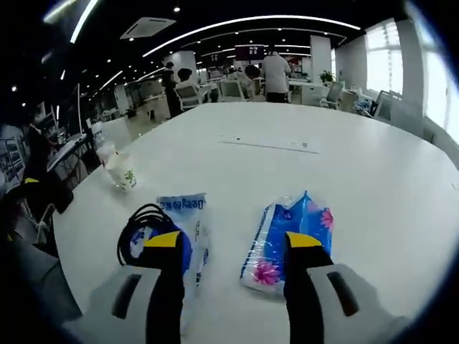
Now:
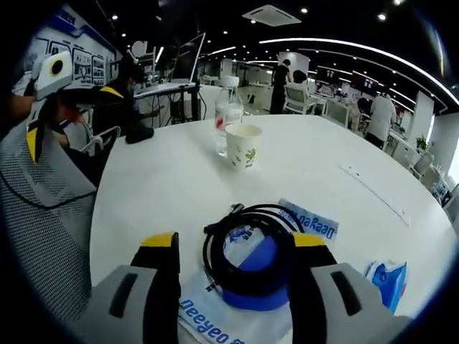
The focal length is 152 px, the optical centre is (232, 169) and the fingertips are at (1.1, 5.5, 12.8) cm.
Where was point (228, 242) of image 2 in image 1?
[133, 245]
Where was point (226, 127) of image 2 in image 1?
[106, 165]
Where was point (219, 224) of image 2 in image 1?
[121, 237]
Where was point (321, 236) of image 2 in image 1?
[194, 209]
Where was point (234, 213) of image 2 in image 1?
[127, 225]
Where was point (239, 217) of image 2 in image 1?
[131, 225]
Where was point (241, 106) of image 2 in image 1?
[112, 141]
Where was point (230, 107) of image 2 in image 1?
[104, 148]
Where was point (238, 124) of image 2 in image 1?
[113, 158]
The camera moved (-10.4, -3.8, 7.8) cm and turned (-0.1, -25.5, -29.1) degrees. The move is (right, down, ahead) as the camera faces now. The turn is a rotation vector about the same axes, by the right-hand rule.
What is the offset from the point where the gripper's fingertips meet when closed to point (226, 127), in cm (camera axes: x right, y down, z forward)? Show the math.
Match in image 1: (106, 165)
Lens distortion: too large to triangulate
Depth ≈ 27.8 cm
Right of the camera ≈ -1.2 cm
Down from the camera ≈ -8.0 cm
Offset = (right, down, depth) − fingertips = (-1.2, -8.0, 27.8) − (1.1, 5.5, 12.8) = (-2.3, -13.5, 15.0) cm
Would closing now pinch that exact spot? no
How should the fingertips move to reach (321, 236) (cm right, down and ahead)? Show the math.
Match in image 1: (194, 209)
Lens distortion: too large to triangulate
Depth ≈ 16.9 cm
Right of the camera ≈ 12.3 cm
Down from the camera ≈ 9.2 cm
Offset = (right, down, depth) − fingertips = (12.3, 9.2, 16.9) − (1.1, 5.5, 12.8) = (11.2, 3.7, 4.1) cm
Would closing now pinch that exact spot? no
